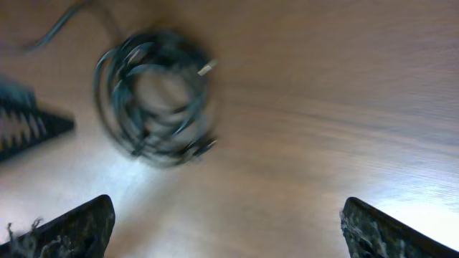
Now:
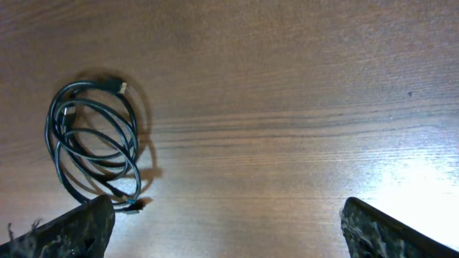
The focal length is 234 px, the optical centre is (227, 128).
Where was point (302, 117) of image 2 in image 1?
[426, 127]
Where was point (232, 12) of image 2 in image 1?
out of view
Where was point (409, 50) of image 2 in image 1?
out of view
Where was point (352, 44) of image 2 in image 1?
out of view
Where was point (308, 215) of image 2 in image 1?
hidden
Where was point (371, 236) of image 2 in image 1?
on the gripper
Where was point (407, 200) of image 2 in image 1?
out of view
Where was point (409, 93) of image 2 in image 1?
out of view
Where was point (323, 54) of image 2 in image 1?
out of view
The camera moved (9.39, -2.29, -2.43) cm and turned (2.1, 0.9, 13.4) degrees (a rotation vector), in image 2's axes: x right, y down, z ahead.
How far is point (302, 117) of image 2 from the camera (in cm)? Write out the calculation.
Same point in image 1: (426, 127)
Lens distortion: small
Without the rotation = (426, 127) rotated by (-2.1, -0.9, -13.4) degrees = (415, 91)
Parallax in x = 415 - 302 = 113 px
Pixels from centre = 415 - 227 = 188 px
Depth = (focal length * move right - pixels from centre * move ahead) / parallax = (234 * 9.39 - 188 * (-2.43)) / 113 = (2197.26 - (-456.84)) / 113 = 2654.1 / 113 = 23.5 cm
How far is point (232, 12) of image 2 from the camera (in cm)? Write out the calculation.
Same point in image 1: out of view, so can't triangulate
Depth by eye ≈ 21.8 cm
